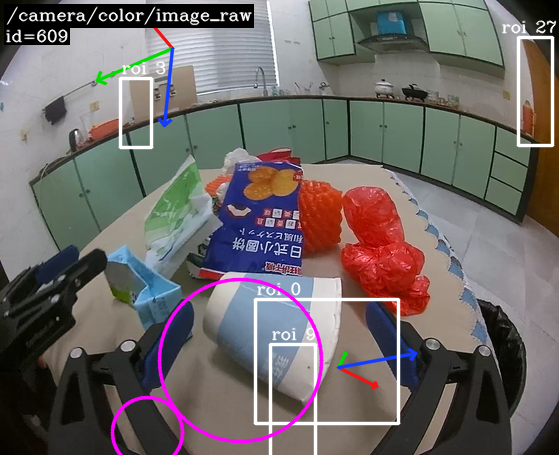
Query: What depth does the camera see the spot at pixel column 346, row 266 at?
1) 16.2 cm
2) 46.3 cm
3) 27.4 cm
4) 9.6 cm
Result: 1)
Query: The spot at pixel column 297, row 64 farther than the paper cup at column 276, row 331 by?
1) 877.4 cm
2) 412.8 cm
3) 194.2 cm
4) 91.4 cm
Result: 3)
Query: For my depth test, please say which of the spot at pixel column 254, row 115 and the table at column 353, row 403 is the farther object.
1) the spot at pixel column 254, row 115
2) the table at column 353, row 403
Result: 1)
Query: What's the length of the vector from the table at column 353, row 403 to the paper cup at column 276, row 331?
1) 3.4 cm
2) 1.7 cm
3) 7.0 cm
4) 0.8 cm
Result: 3)
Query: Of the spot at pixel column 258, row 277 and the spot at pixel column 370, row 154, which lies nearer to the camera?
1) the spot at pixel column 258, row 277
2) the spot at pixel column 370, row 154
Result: 1)
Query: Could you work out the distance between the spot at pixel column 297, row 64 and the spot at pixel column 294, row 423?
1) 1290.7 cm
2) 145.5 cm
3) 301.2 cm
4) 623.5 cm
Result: 3)
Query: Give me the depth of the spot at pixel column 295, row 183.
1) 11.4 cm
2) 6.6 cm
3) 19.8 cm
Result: 3)
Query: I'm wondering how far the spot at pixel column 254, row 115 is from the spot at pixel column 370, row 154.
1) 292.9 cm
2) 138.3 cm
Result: 2)
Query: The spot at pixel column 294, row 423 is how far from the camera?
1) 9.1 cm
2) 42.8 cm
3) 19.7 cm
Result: 1)
